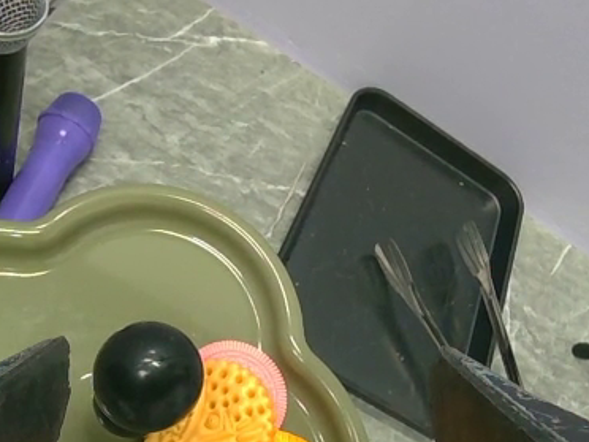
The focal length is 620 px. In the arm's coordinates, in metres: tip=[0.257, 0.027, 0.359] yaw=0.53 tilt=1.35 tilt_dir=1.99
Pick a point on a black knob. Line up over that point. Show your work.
Black knob: at (149, 366)
Where the gripper would land: (213, 382)
Error right in the image ≈ -0.019 m
Error up in the image ≈ -0.001 m
Image right, in the arm's axes = (cos(yaw), sin(yaw)) = (cos(0.53), sin(0.53)) = (0.863, 0.506)
Image up, in the arm's axes = (-sin(yaw), cos(yaw)) = (-0.506, 0.863)
Move = error right × image right + error up × image up = -0.019 × (0.863, 0.506) + (-0.001) × (-0.506, 0.863) = (-0.016, -0.010) m
Target = tip + move = (0.257, 0.027) + (-0.016, -0.010) = (0.241, 0.017) m
Length of the move = √((-0.016)² + (-0.010)²) = 0.019 m
Lined up already (within 0.02 m)? 0.019 < 0.02, so yes
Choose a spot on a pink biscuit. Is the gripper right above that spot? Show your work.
Pink biscuit: at (233, 350)
Where the gripper would land: (213, 382)
Error right in the image ≈ 0.029 m
Error up in the image ≈ 0.034 m
Image right, in the arm's axes = (cos(yaw), sin(yaw)) = (cos(0.53), sin(0.53)) = (0.863, 0.506)
Image up, in the arm's axes = (-sin(yaw), cos(yaw)) = (-0.506, 0.863)
Move = error right × image right + error up × image up = 0.029 × (0.863, 0.506) + 0.034 × (-0.506, 0.863) = (0.008, 0.044) m
Target = tip + move = (0.257, 0.027) + (0.008, 0.044) = (0.265, 0.071) m
Length of the move = √(0.008² + 0.044²) = 0.045 m
Lined up (within 0.02 m)? 0.045 ≥ 0.02, so no
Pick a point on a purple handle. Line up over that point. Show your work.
Purple handle: at (68, 129)
Where the gripper would land: (213, 382)
Error right in the image ≈ -0.042 m
Error up in the image ≈ 0.277 m
Image right, in the arm's axes = (cos(yaw), sin(yaw)) = (cos(0.53), sin(0.53)) = (0.863, 0.506)
Image up, in the arm's axes = (-sin(yaw), cos(yaw)) = (-0.506, 0.863)
Move = error right × image right + error up × image up = -0.042 × (0.863, 0.506) + 0.277 × (-0.506, 0.863) = (-0.176, 0.218) m
Target = tip + move = (0.257, 0.027) + (-0.176, 0.218) = (0.081, 0.245) m
Length of the move = √((-0.176)² + 0.218²) = 0.280 m
Lined up already (within 0.02 m)? 0.280 ≥ 0.02, so no
